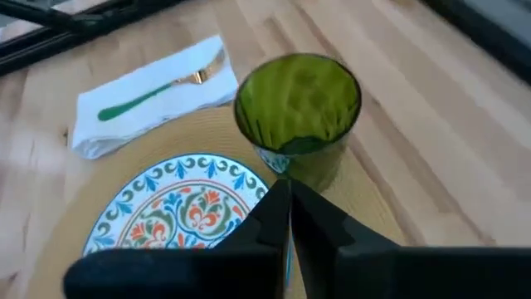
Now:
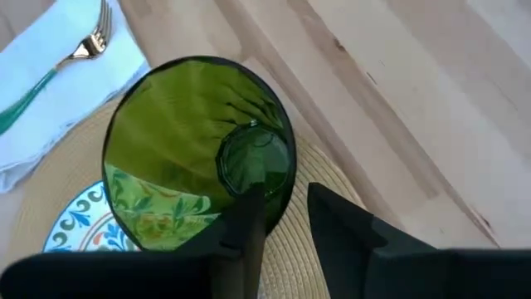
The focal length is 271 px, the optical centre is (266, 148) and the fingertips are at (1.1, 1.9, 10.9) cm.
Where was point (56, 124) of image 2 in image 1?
[157, 115]
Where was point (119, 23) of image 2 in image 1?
[226, 64]
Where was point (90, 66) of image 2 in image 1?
[196, 86]
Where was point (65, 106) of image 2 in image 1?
[168, 106]
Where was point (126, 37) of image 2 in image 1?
[229, 72]
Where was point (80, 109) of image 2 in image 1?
[179, 109]
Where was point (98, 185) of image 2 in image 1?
[176, 159]
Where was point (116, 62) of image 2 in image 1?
[215, 86]
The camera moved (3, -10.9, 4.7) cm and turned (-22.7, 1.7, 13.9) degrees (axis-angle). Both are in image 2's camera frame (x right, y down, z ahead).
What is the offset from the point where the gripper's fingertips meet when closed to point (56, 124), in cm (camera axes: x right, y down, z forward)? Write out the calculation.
Match in image 1: (157, 115)
Lens distortion: small
Corrected for the turn = (157, 115) rotated by (22.7, -1.7, -13.9) degrees = (114, 28)
Shift in y = 28 - 124 = -96 px
Pixels from centre = 28 - 148 = -120 px
Depth = (focal length * move down - pixels from centre * move ahead) / shift = (271 * (-10.9) - (-120) * 4.7) / (-96) = (-2953.9 - (-564)) / (-96) = -2389.9 / (-96) = 24.9 cm
Right of the camera ≈ -19.6 cm
Down from the camera ≈ -2.2 cm
Offset = (right, down, depth) - fingertips = (-19.6, -2.2, 24.9) - (1.1, 1.9, 10.9) = (-20.7, -4.1, 14.0) cm
Between the fingers? no
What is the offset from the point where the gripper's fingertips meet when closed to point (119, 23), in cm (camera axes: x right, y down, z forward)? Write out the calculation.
Match in image 1: (226, 64)
Lens distortion: small
Corrected for the turn = (226, 64) rotated by (22.7, -1.7, -13.9) degrees = (169, -61)
Shift in y = -61 - 23 = -84 px
Pixels from centre = -61 - 148 = -209 px
Depth = (focal length * move down - pixels from centre * move ahead) / shift = (271 * (-10.9) - (-209) * 4.7) / (-84) = (-2953.9 - (-982.3)) / (-84) = -1971.6 / (-84) = 23.5 cm
Right of the camera ≈ -13.0 cm
Down from the camera ≈ -10.9 cm
Offset = (right, down, depth) - fingertips = (-13.0, -10.9, 23.5) - (1.1, 1.9, 10.9) = (-14.1, -12.8, 12.6) cm
Between the fingers? no
